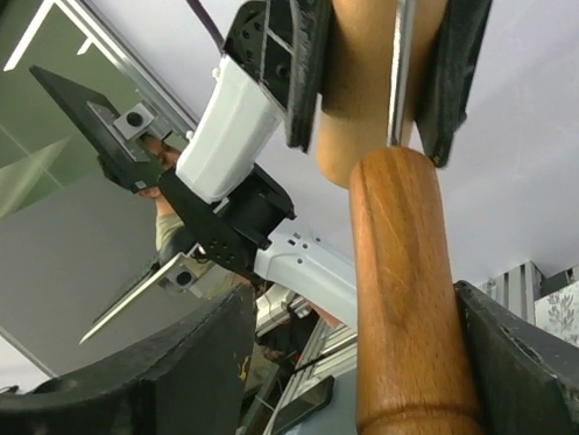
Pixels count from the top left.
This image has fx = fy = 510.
Prompt: What's the depth of point 29,43 in this frame? A rough figure will do. Spell it out.
Response: Two hundred sixty-five centimetres

Prompt: What's the depth of point 55,133 in this frame? A rough figure will do. Spell it out.
Response: Two hundred eighty-nine centimetres

Prompt: What's the depth of point 535,434 in this frame? A rough figure will do. Spell it out.
Response: Seven centimetres

Prompt: What's the depth of point 322,191 in this frame? A rough figure will do. Spell it out.
Response: Eighty-two centimetres

